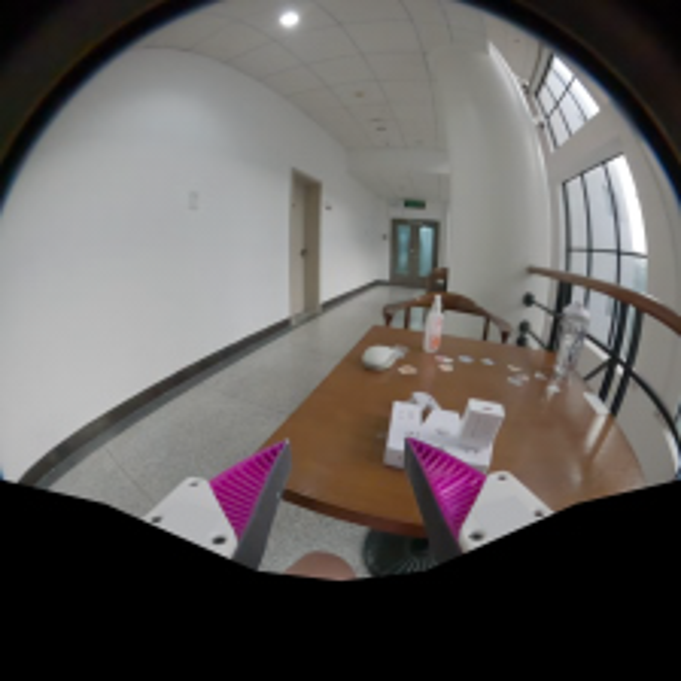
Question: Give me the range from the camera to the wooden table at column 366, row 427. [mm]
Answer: around 392 mm

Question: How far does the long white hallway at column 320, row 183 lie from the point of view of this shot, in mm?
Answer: around 3675 mm

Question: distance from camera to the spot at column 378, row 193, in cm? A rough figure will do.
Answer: around 640 cm

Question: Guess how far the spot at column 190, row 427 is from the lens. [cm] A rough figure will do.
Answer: around 136 cm

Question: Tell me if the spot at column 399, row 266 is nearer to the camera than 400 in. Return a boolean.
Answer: true

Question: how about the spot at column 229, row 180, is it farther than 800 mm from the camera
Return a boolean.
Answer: true

